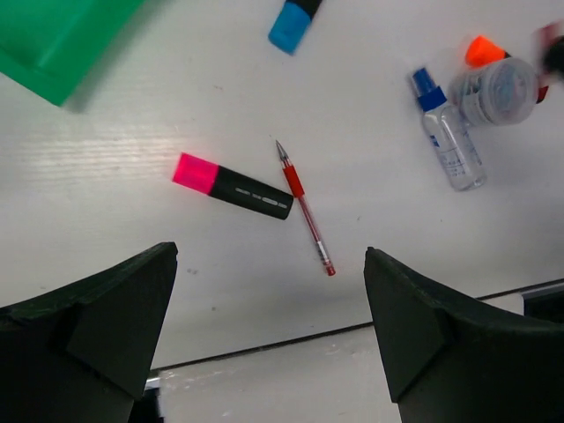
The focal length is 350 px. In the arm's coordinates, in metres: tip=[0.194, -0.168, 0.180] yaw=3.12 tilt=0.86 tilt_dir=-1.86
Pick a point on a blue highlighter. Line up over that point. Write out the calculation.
Blue highlighter: at (296, 15)
Where the gripper would land: (222, 222)
Offset right in the image ≈ 0.058 m
Offset up in the image ≈ 0.174 m
Image right, in the arm's axes = (cos(yaw), sin(yaw)) = (cos(3.12), sin(3.12)) = (-1.000, 0.022)
Image up, in the arm's axes = (-sin(yaw), cos(yaw)) = (-0.022, -1.000)
Move = offset right * image right + offset up * image up = 0.058 * (-1.000, 0.022) + 0.174 * (-0.022, -1.000) = (-0.062, -0.173) m
Goal = tip + move = (0.194, -0.168) + (-0.062, -0.173) = (0.132, -0.341) m
Distance to move = sqrt((-0.062)^2 + (-0.173)^2) = 0.184 m
Lined up already (within 0.02 m)? 0.184 >= 0.02, so no
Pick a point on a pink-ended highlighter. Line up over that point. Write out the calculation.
Pink-ended highlighter: at (212, 180)
Where the gripper would land: (222, 222)
Offset right in the image ≈ -0.010 m
Offset up in the image ≈ 0.037 m
Image right, in the arm's axes = (cos(yaw), sin(yaw)) = (cos(3.12), sin(3.12)) = (-1.000, 0.022)
Image up, in the arm's axes = (-sin(yaw), cos(yaw)) = (-0.022, -1.000)
Move = offset right * image right + offset up * image up = -0.010 * (-1.000, 0.022) + 0.037 * (-0.022, -1.000) = (0.009, -0.037) m
Goal = tip + move = (0.194, -0.168) + (0.009, -0.037) = (0.203, -0.205) m
Distance to move = sqrt(0.009^2 + (-0.037)^2) = 0.038 m
Lined up already (within 0.02 m)? 0.038 >= 0.02, so no
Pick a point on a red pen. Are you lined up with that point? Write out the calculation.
Red pen: at (293, 178)
Where the gripper would land: (222, 222)
Offset right in the image ≈ 0.061 m
Offset up in the image ≈ 0.039 m
Image right, in the arm's axes = (cos(yaw), sin(yaw)) = (cos(3.12), sin(3.12)) = (-1.000, 0.022)
Image up, in the arm's axes = (-sin(yaw), cos(yaw)) = (-0.022, -1.000)
Move = offset right * image right + offset up * image up = 0.061 * (-1.000, 0.022) + 0.039 * (-0.022, -1.000) = (-0.062, -0.038) m
Goal = tip + move = (0.194, -0.168) + (-0.062, -0.038) = (0.132, -0.206) m
Distance to move = sqrt((-0.062)^2 + (-0.038)^2) = 0.073 m
Lined up (within 0.02 m)? 0.073 >= 0.02, so no
